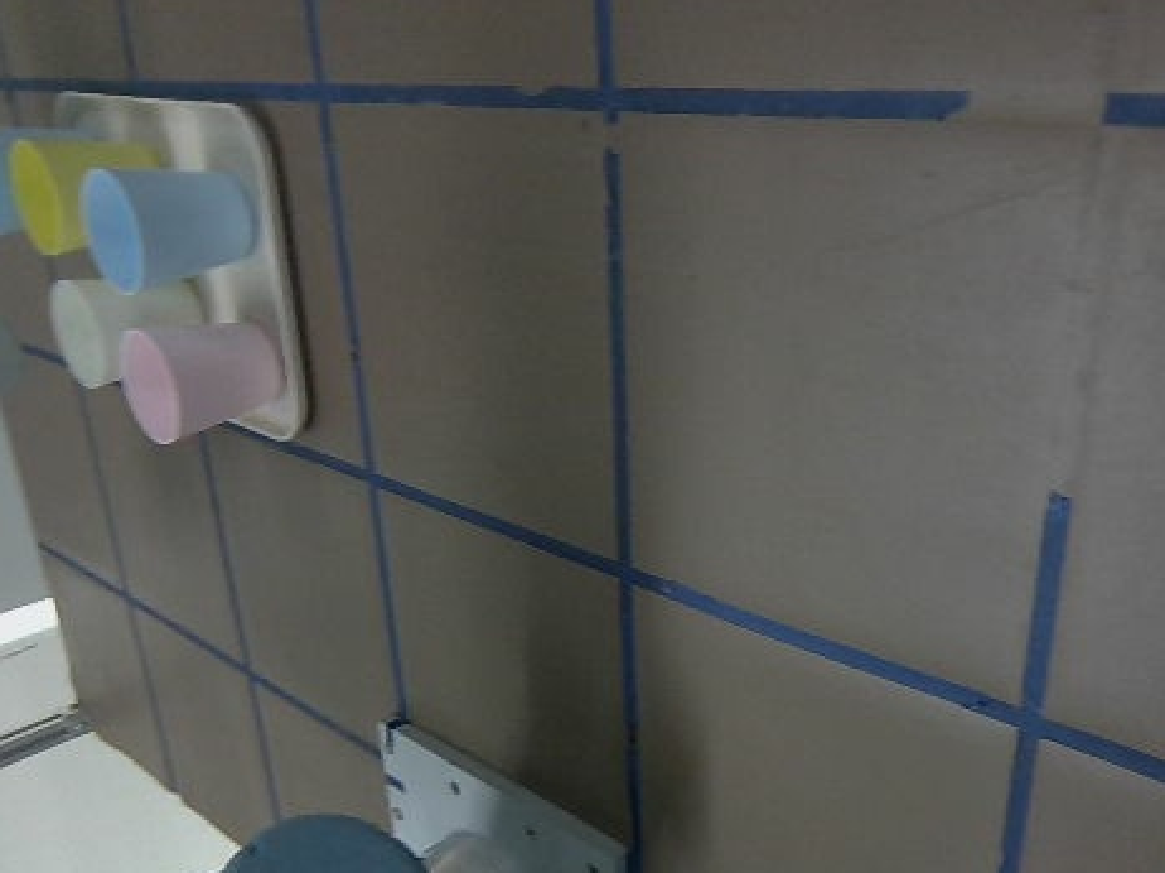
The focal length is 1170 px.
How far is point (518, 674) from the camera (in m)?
0.748
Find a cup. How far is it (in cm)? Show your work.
Position in the image: (165, 225)
Opposite edges: (170, 172), (170, 281)
Apparent span = 281 - 172 = 109 px
True span ≈ 6.7 cm
Depth = focal length · true span / apparent span = 1170 · 6.7 / 109 = 71.9 cm
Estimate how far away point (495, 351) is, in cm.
65.3
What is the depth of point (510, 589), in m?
0.721
